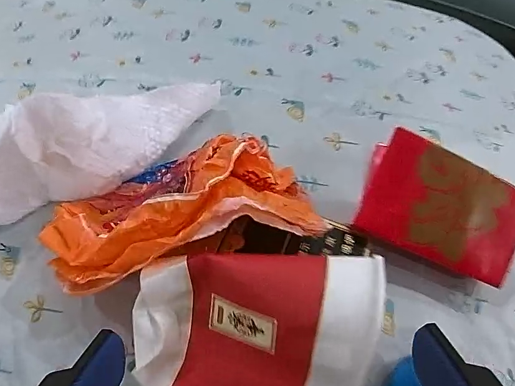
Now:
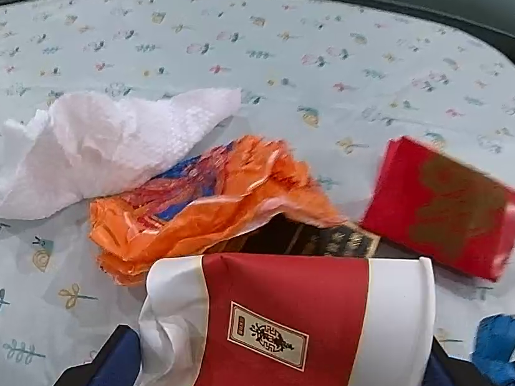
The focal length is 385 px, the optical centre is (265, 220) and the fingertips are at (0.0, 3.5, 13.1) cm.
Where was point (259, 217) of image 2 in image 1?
[219, 219]
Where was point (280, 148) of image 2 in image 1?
[252, 142]
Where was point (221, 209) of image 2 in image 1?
[177, 209]
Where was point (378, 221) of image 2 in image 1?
[370, 224]
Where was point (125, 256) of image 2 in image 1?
[73, 261]
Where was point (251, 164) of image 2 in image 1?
[214, 159]
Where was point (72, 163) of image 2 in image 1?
[36, 169]
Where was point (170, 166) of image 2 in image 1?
[143, 170]
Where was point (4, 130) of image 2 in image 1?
out of view
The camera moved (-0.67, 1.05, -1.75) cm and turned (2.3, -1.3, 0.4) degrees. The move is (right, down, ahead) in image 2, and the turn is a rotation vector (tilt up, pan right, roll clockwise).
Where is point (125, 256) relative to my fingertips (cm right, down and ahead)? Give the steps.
Same point in image 1: (73, 261)
Lens distortion: too large to triangulate
Estimated depth: about 14.7 cm
Right of the camera: about -5.7 cm
Down from the camera: about 1.5 cm
From the fingertips = (right, down, depth) - fingertips = (-5.7, 1.5, 14.7) - (0.0, 3.5, 13.1) = (-5.7, -2.0, 1.6) cm
Between the fingers? no
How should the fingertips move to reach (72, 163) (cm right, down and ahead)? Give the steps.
Same point in image 1: (36, 169)
Lens distortion: too large to triangulate
Estimated depth: about 17.9 cm
Right of the camera: about -9.9 cm
Down from the camera: about -2.9 cm
From the fingertips = (right, down, depth) - fingertips = (-9.9, -2.9, 17.9) - (0.0, 3.5, 13.1) = (-9.9, -6.4, 4.8) cm
Between the fingers? no
